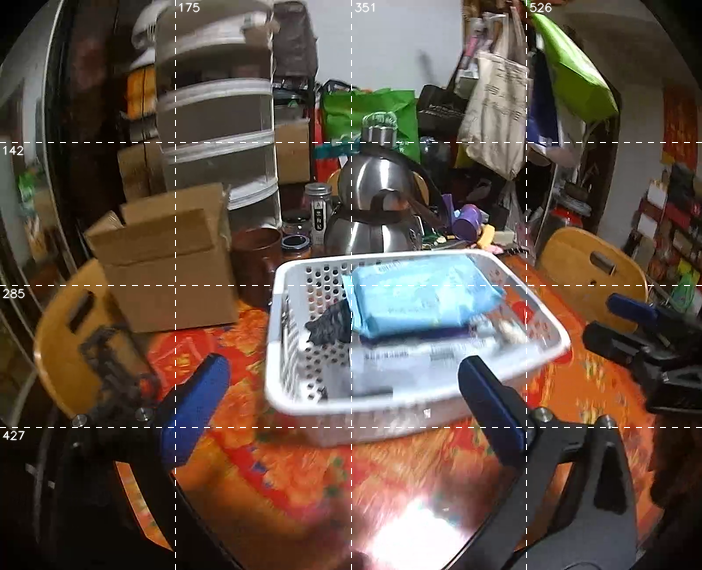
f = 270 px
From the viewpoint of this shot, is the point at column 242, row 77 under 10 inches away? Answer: no
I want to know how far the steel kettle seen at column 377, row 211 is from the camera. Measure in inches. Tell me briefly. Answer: About 15.0 inches.
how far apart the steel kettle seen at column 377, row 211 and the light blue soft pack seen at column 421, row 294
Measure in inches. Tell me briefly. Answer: Roughly 7.1 inches.
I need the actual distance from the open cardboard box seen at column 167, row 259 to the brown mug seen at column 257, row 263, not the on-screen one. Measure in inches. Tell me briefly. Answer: Approximately 5.5 inches.
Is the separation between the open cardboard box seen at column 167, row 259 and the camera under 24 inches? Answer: yes
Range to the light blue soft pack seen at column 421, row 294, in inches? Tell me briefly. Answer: Somewhere near 9.5 inches.
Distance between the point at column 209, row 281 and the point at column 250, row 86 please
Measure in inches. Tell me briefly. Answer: Roughly 13.1 inches.
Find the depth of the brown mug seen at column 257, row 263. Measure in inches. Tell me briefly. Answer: About 15.9 inches.
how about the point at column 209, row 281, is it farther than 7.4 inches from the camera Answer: yes
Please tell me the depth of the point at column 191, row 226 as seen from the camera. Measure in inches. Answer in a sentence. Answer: The depth is 11.8 inches.
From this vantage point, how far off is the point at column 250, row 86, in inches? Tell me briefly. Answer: Around 14.0 inches.
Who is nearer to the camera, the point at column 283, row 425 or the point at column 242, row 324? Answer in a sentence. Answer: The closer one is the point at column 283, row 425.
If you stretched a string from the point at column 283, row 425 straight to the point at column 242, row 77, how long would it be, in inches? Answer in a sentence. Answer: It comes to 22.1 inches.
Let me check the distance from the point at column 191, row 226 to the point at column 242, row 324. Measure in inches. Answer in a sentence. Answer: I'd say 7.2 inches.
